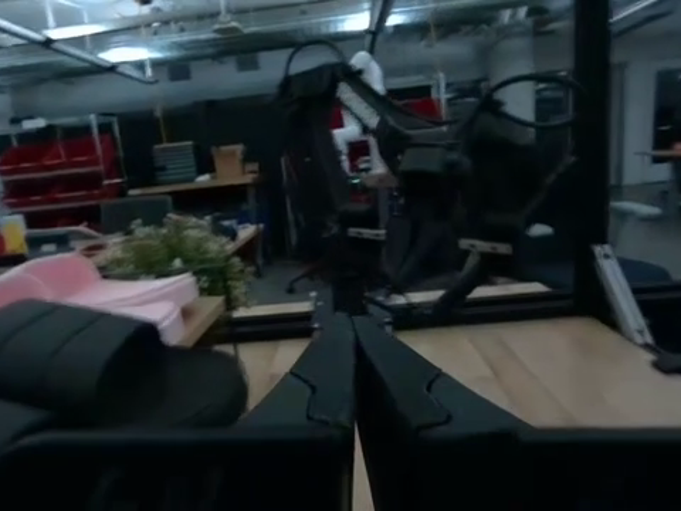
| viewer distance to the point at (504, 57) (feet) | 15.2 |
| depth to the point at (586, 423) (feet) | 1.5 |
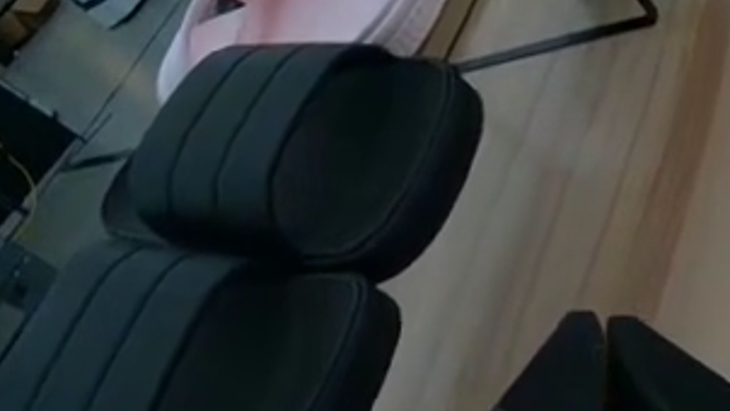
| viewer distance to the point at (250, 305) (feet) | 0.9 |
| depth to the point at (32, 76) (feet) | 15.9 |
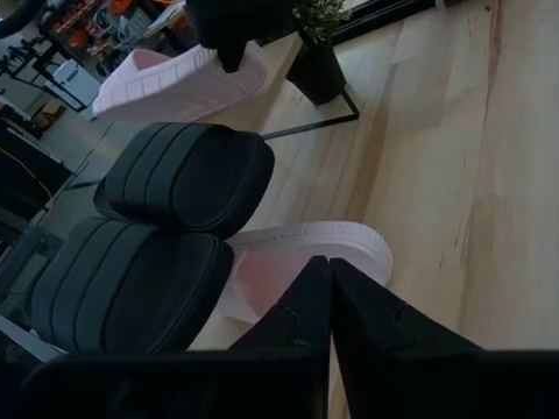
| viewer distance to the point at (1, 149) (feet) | 12.5 |
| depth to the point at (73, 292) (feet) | 0.8 |
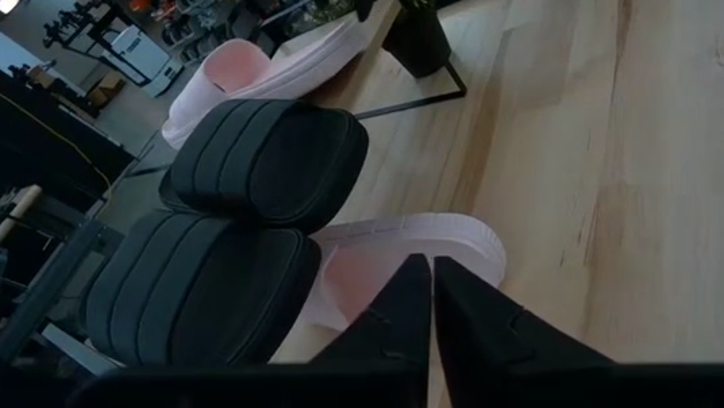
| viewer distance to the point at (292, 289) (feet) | 0.8 |
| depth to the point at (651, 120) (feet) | 1.1 |
